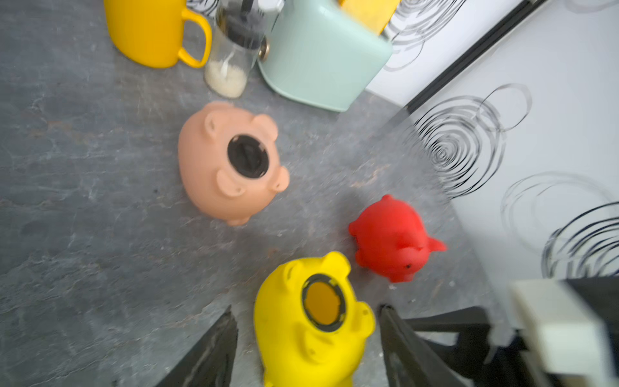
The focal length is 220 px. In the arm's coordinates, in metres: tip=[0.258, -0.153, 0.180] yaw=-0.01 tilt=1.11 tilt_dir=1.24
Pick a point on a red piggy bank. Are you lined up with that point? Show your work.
Red piggy bank: pixel (394, 242)
Going straight down, the gripper lands at: (216, 329)
Offset right in the picture: about 0.197 m
Offset up in the picture: about 0.098 m
Picture right, in the arm's axes = (cos(yaw), sin(yaw)) = (cos(-0.01), sin(-0.01)) = (1.000, -0.010)
Picture up, in the arm's axes = (-sin(yaw), cos(yaw)) = (0.010, 1.000)
Move = offset right * picture right + offset up * picture up = 0.197 * (1.000, -0.010) + 0.098 * (0.010, 1.000) = (0.198, 0.096) m
Target = tip + move = (0.258, -0.153) + (0.198, 0.096) = (0.456, -0.057) m
Length of the move = sqrt(0.198^2 + 0.096^2) = 0.220 m
Lined up (within 0.02 m)? 0.220 >= 0.02, so no
